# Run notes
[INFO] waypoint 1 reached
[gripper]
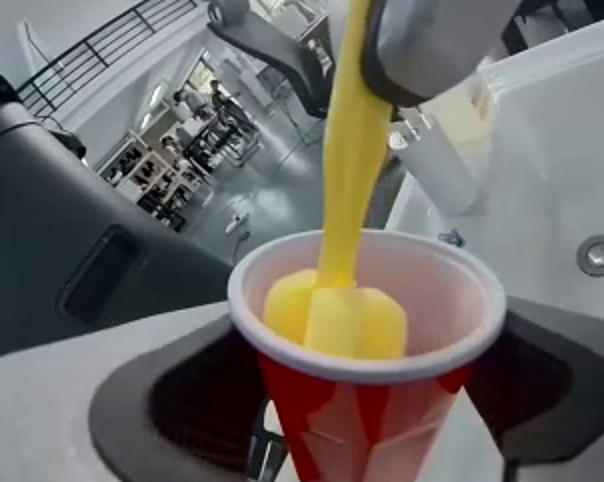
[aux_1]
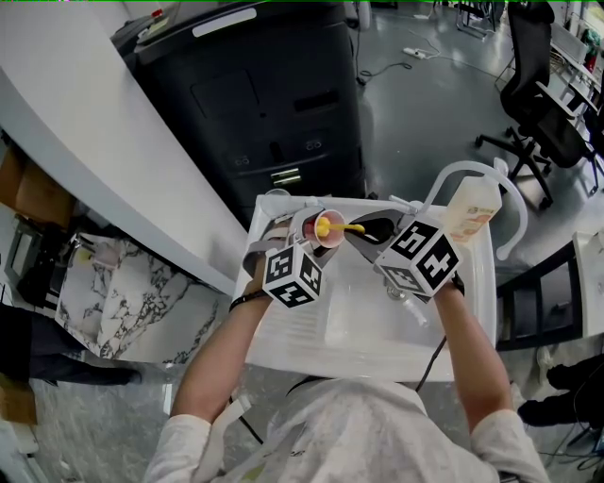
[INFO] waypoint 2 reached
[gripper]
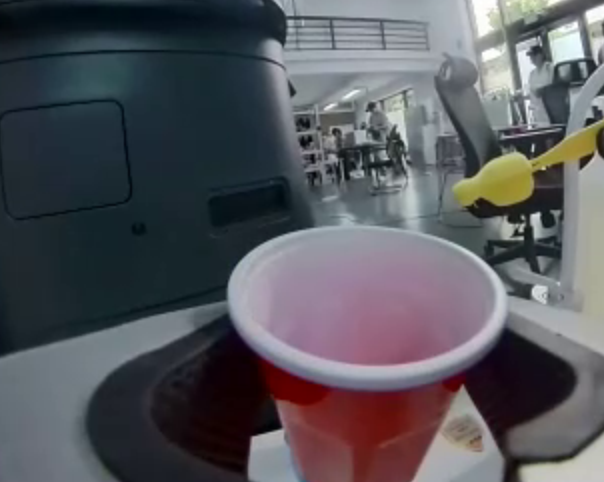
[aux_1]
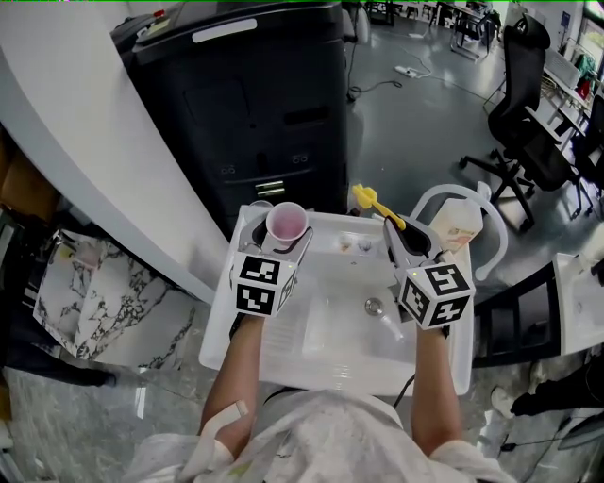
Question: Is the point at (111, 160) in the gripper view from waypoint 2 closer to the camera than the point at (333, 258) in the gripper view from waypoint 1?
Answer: No.

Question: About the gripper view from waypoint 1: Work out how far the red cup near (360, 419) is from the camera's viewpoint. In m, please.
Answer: 0.079 metres.

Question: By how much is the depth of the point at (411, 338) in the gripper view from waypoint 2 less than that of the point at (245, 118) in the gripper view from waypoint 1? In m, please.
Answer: 4.401 metres.

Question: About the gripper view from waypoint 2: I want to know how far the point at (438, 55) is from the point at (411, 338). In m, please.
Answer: 6.863 metres.

